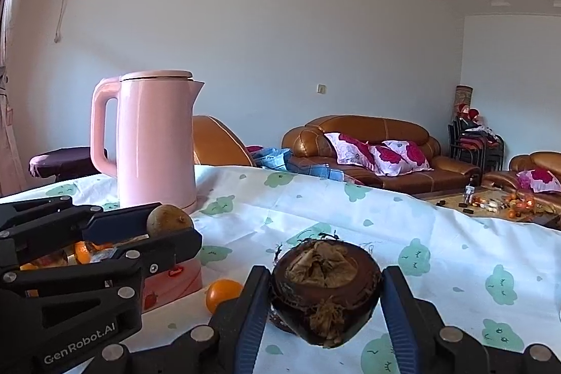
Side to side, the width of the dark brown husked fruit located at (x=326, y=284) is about 4 centimeters.
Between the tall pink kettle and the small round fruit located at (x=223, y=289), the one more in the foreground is the small round fruit.
